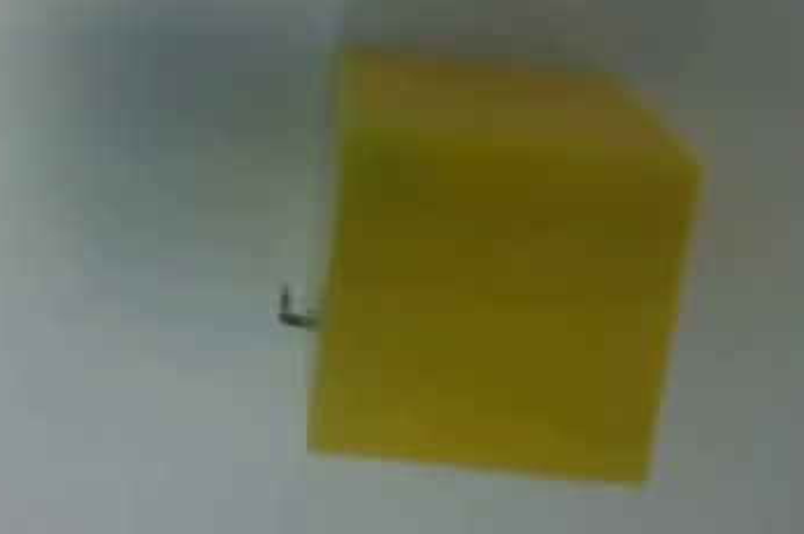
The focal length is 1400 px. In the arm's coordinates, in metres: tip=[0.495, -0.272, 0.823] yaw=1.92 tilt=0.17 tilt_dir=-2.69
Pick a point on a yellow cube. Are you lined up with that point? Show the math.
Yellow cube: at (493, 261)
Going straight down, the gripper lands at: (348, 341)
Offset right in the image ≈ 0.015 m
Offset up in the image ≈ 0.009 m
Image right, in the arm's axes = (cos(yaw), sin(yaw)) = (cos(1.92), sin(1.92)) = (-0.342, 0.940)
Image up, in the arm's axes = (-sin(yaw), cos(yaw)) = (-0.940, -0.342)
Move = offset right · image right + offset up · image up = 0.015 · (-0.342, 0.940) + 0.009 · (-0.940, -0.342) = (-0.014, 0.011) m
New position = tip + move = (0.495, -0.272) + (-0.014, 0.011) = (0.481, -0.261) m
Length of the move = √((-0.014)² + 0.011²) = 0.018 m
Lined up (within 0.02 m)? 0.018 < 0.02, so yes
